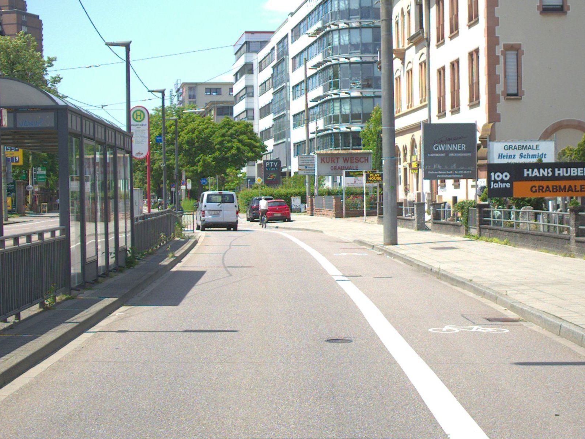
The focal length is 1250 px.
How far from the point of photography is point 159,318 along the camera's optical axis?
1519cm

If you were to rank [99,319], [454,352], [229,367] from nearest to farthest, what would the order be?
1. [229,367]
2. [454,352]
3. [99,319]

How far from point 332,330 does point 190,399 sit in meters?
4.91

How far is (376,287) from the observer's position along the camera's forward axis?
20.5 m

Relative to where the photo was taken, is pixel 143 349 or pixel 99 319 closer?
pixel 143 349

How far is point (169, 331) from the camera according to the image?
45.3ft

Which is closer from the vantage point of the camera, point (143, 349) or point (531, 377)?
point (531, 377)

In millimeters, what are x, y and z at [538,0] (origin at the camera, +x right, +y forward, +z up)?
(9683, 49206, 8571)

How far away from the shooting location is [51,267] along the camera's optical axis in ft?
50.1

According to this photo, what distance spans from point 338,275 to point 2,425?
1569 centimetres

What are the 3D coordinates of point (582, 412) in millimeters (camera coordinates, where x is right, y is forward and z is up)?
(2051, 8846, -1356)

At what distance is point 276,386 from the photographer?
999 centimetres

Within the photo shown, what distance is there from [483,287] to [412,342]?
7.20m

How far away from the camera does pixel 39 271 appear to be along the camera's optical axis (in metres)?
14.5

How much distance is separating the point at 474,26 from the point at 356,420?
46.7m

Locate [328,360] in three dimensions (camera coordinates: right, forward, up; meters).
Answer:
(0.33, 11.45, -1.28)

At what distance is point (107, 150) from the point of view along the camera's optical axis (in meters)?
19.8

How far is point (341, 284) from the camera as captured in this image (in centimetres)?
2104

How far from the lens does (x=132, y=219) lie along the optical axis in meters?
23.1

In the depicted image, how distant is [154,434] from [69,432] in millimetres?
533

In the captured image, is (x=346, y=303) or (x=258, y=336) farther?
(x=346, y=303)

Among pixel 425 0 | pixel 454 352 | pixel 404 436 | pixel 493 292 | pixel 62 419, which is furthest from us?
pixel 425 0

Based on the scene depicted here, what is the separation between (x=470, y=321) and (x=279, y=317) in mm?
2335
